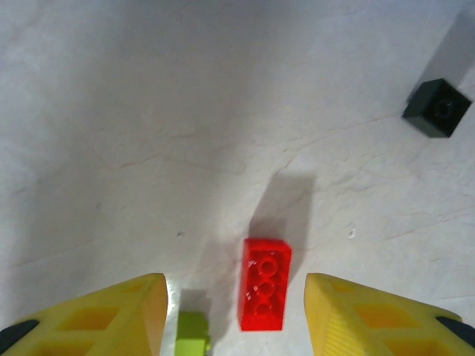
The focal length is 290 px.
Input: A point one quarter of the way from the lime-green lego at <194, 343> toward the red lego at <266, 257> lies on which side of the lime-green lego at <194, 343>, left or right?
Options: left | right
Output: right
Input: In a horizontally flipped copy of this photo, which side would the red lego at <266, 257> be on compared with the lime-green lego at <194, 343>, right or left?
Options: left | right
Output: left
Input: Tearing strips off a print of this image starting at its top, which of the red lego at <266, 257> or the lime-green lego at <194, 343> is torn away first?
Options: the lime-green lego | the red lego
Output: the red lego
